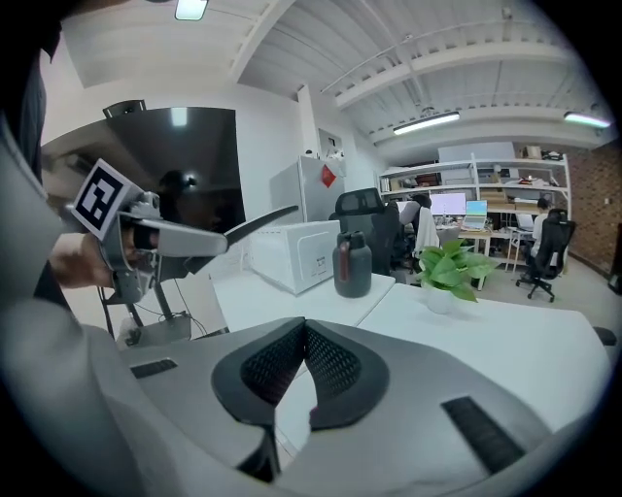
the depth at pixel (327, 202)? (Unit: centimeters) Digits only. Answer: 117.6
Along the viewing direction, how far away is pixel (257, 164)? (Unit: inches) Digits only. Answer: 51.1
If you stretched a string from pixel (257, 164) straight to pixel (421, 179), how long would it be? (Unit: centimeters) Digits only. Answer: 353.7
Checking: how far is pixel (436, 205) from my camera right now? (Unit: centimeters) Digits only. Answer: 192.3
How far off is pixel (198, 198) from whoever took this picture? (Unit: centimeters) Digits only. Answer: 55.3
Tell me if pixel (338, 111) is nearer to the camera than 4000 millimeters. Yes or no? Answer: yes
